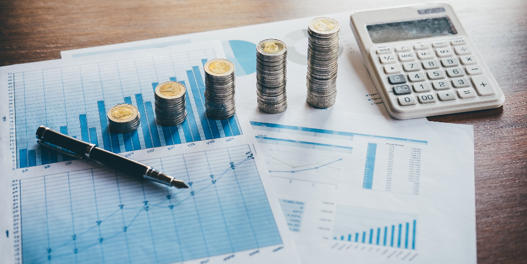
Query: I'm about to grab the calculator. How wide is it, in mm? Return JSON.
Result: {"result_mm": 103}
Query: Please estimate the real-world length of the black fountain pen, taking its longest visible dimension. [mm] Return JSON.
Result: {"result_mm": 125}
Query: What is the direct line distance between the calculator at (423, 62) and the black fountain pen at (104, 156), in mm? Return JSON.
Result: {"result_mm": 279}
